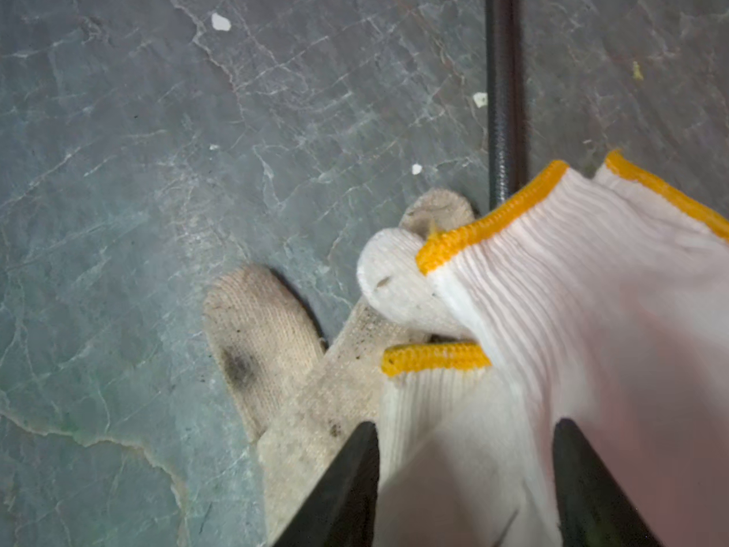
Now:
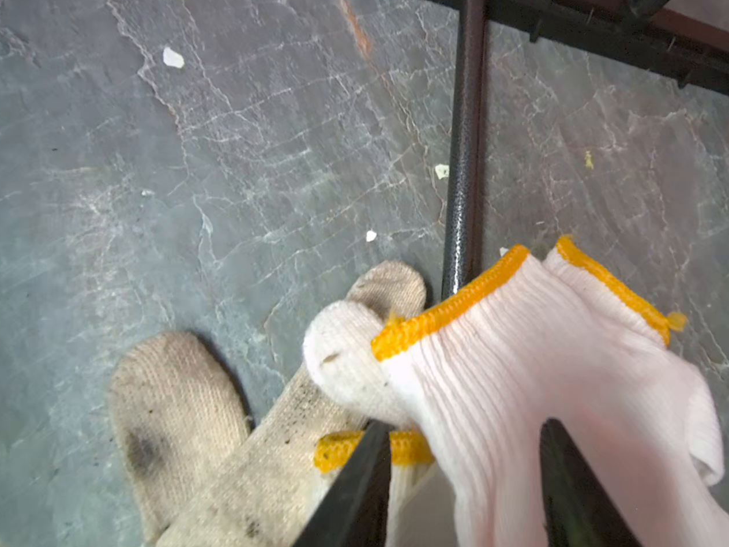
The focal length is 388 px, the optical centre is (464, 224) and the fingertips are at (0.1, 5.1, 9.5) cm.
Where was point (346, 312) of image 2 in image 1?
[392, 238]
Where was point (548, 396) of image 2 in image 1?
[600, 298]
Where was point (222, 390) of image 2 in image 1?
[296, 315]
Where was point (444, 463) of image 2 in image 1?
[497, 361]
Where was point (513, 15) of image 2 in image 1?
out of view
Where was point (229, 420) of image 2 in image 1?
[305, 340]
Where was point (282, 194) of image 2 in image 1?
[330, 137]
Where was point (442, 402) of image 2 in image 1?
[490, 307]
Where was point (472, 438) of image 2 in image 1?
[523, 339]
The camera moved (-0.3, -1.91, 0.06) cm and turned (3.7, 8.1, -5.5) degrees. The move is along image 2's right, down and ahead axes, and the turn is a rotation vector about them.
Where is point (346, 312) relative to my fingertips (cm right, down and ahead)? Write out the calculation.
Match in image 1: (392, 238)
Lens distortion: small
Corrected for the turn = (392, 238) rotated by (-3.7, -8.1, 5.5) degrees = (331, 254)
Shift in y = 254 - 312 = -58 px
Pixels from centre = 254 - 224 = 30 px
Depth = (focal length * move down - pixels from centre * move ahead) / shift = (388 * (-1.91) - 30 * 0.06) / (-58) = (-741.08 - 1.8) / (-58) = -742.88 / (-58) = 12.8 cm
Right of the camera: about -3.9 cm
Down from the camera: about 2.7 cm
Offset = (right, down, depth) - fingertips = (-3.9, 2.7, 12.8) - (0.1, 5.1, 9.5) = (-4.0, -2.4, 3.3) cm
Is that point where the fingertips would close? no
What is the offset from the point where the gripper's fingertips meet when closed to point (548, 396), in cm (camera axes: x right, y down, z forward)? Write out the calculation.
Match in image 1: (600, 298)
Lens distortion: small, but non-square pixels can throw off triangulation
Depth by eye: about 12.6 cm
Right of the camera: about 2.7 cm
Down from the camera: about 5.2 cm
Offset = (right, down, depth) - fingertips = (2.7, 5.2, 12.6) - (0.1, 5.1, 9.5) = (2.6, 0.1, 3.1) cm
Is that point where the fingertips would close? no
